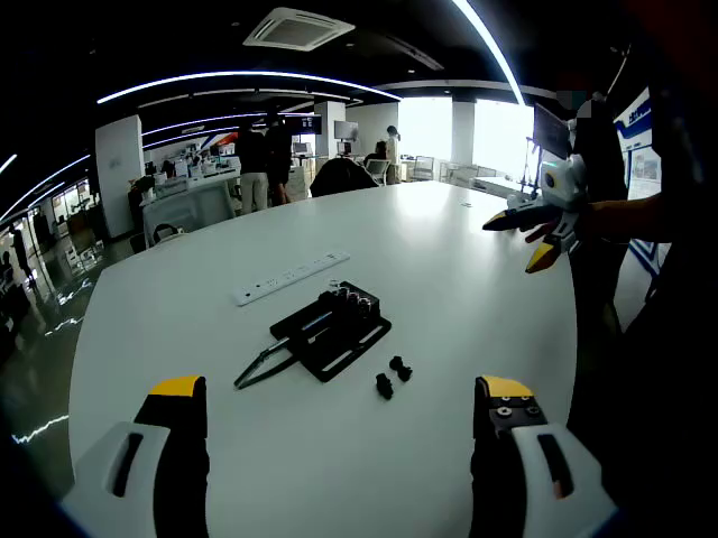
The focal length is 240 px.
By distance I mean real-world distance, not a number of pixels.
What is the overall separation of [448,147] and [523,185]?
378.9 cm

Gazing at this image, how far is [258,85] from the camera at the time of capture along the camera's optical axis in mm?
4060

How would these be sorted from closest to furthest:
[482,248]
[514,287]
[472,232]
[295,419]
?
[295,419] < [514,287] < [482,248] < [472,232]

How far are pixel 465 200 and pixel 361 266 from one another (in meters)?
1.16

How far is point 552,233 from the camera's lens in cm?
23.8

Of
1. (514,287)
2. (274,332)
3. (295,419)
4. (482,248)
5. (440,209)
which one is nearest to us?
(295,419)

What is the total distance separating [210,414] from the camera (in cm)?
22.7

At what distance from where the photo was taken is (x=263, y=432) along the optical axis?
220 mm

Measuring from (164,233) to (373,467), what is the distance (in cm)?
101.4

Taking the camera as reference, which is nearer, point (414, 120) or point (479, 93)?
point (479, 93)

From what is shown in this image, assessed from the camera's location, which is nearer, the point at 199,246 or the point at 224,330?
the point at 224,330

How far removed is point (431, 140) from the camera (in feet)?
18.23

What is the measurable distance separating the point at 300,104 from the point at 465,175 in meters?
5.62

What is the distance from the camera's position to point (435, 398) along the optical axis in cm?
26.4

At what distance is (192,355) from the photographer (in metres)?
0.30

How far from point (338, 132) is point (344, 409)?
18.111 feet

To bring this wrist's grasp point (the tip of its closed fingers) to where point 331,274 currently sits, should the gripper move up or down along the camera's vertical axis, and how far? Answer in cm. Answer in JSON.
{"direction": "up", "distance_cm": 6.1}

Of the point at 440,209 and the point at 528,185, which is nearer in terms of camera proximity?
the point at 440,209

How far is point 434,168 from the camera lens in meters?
5.55

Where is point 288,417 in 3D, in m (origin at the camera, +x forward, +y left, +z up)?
(0.242, 0.076, -0.172)

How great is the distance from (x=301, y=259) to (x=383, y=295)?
9.56 inches

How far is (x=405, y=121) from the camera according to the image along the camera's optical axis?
5826mm

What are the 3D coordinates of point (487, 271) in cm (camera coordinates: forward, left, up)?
(54.5, -35.4, 0.8)

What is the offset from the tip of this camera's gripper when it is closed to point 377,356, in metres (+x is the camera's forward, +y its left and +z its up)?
(0.214, -0.034, -0.061)

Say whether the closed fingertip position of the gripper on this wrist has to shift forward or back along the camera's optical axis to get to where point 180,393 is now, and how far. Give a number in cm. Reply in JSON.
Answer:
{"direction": "back", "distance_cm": 4.4}

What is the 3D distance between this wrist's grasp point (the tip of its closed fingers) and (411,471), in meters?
0.17

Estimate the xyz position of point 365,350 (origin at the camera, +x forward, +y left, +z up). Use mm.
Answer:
(339, -20, -112)
